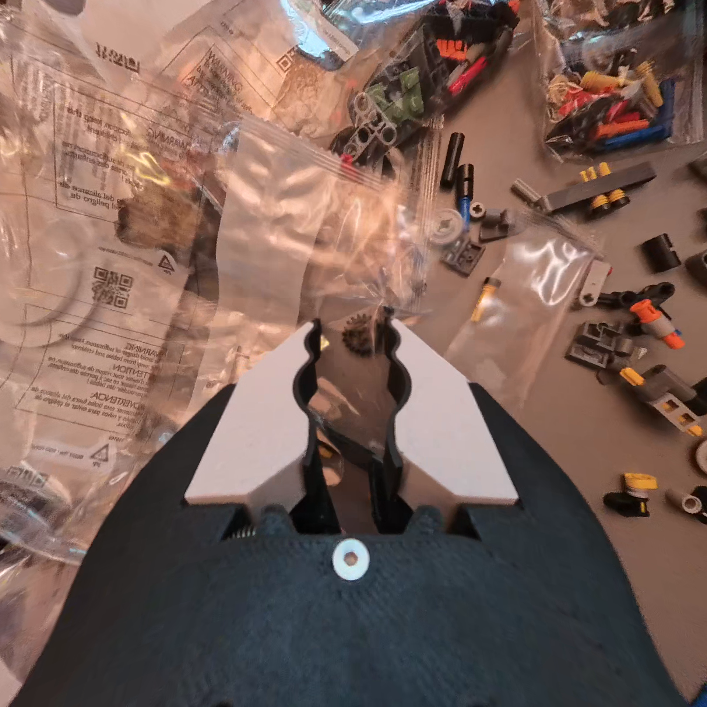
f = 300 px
Check: the point at column 442, row 69 nearer than 200 millimetres to camera?

yes

What's the spatial distance between the point at column 84, row 316 and the point at column 607, row 282? Spell it out.

two hundred fifty-three millimetres

230 millimetres — is the point at column 116, row 396 closer than that to the camera?

yes

Along the viewing direction, how far away is the point at column 391, row 635? Spell it out.

forty-one millimetres

Find the distance between the point at column 84, row 316 and the camera. Spell it out.

one hundred forty-four millimetres

